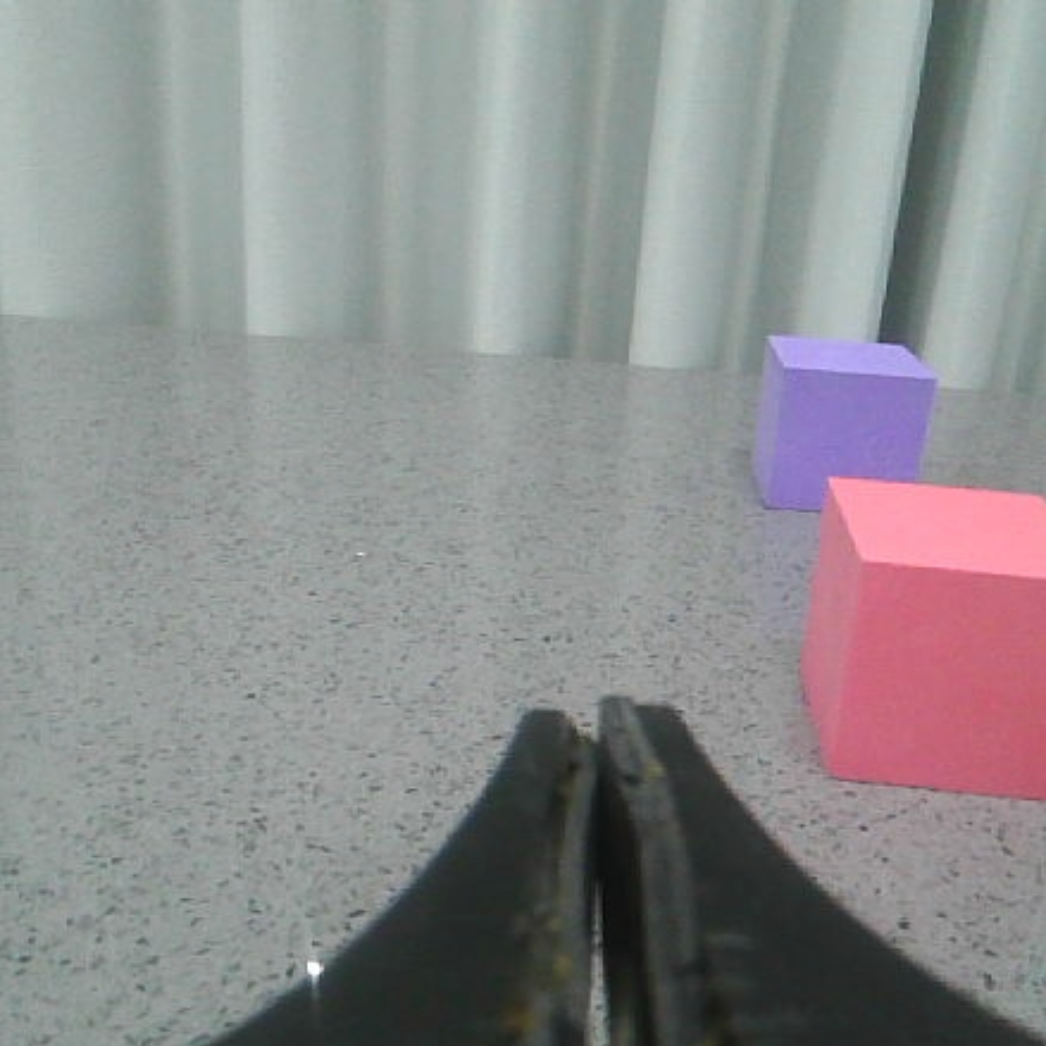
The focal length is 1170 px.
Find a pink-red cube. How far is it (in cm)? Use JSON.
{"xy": [959, 608], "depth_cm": 27.6}
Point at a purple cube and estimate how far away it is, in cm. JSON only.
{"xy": [842, 403], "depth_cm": 46.6}
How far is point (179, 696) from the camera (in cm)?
30.9
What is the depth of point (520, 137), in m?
0.65
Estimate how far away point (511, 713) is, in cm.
31.2
